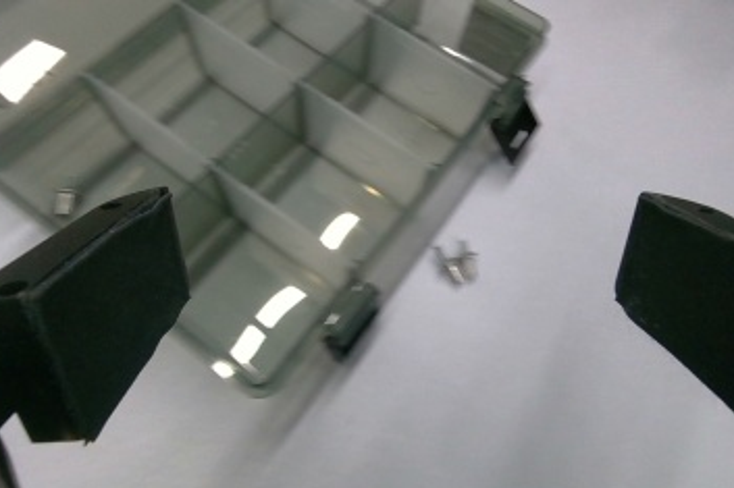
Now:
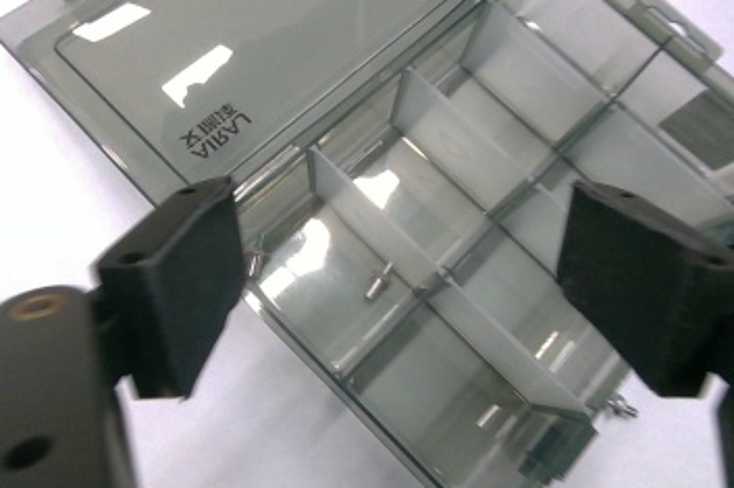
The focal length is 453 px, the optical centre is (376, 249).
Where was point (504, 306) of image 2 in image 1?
[315, 216]
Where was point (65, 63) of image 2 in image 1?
out of view
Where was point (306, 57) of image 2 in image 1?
[118, 25]
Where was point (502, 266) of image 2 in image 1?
[312, 182]
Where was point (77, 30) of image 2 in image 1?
out of view
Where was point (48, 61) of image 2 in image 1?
out of view
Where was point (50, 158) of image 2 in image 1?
out of view
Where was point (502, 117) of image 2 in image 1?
[309, 58]
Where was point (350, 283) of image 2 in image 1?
hidden
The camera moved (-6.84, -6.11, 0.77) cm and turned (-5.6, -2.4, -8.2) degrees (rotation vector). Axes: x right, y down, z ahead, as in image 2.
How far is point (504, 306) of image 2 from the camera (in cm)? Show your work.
Same point in image 1: (315, 216)
Lens distortion: small
With the camera's turn undone = (315, 216) rotated by (5.6, 2.4, 8.2) degrees = (342, 164)
Disparity in x = 342 − 504 = -162 px
Pixels from centre = 342 − 376 = -34 px
Depth = (focal length × move right − pixels from centre × move ahead) ÷ disparity = (453 × (-6.84) − (-34) × 0.77) ÷ (-162) = (-3098.52 − (-26.18)) ÷ (-162) = -3072.34 ÷ (-162) = 19.0 cm
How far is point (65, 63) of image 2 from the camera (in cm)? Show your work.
Same point in image 1: out of view, so can't triangulate
Depth ≈ 19.0 cm
